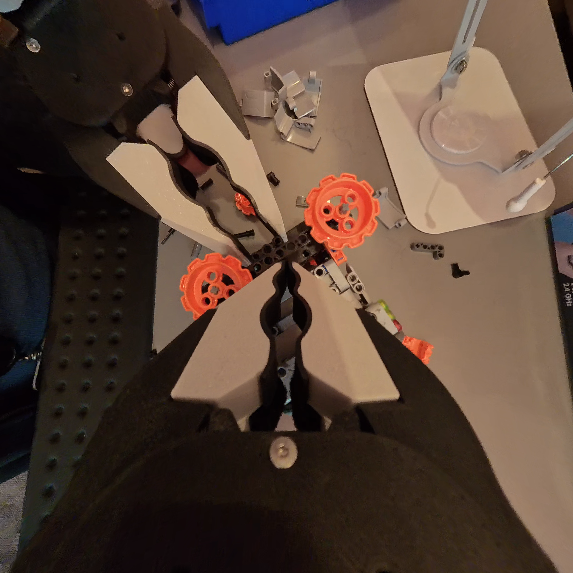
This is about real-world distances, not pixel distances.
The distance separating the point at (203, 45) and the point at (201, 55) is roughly 0.5 cm.
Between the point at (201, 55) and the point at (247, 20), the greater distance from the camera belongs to the point at (247, 20).
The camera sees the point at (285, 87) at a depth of 27.5 cm.
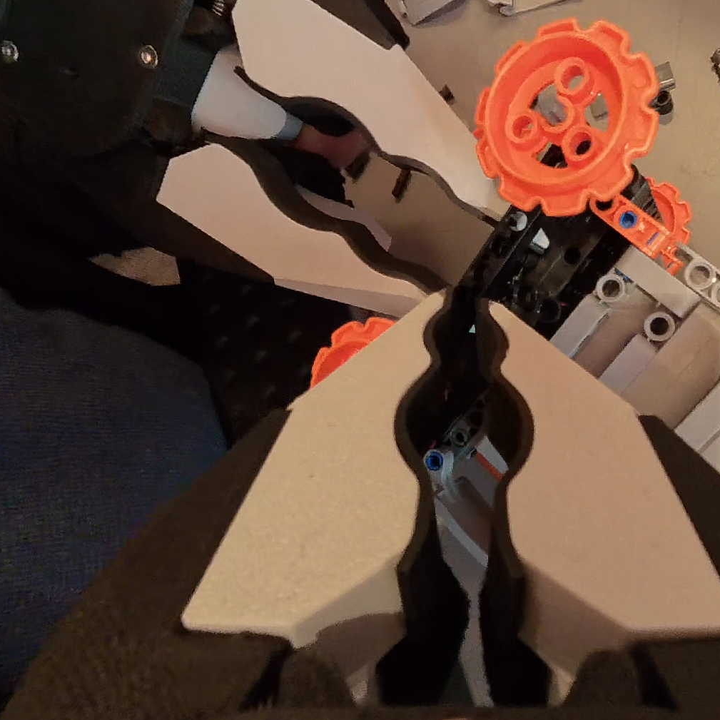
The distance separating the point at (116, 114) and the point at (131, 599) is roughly 14.2 cm.
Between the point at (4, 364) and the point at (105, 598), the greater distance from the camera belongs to the point at (4, 364).
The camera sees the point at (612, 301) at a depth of 13.9 cm.
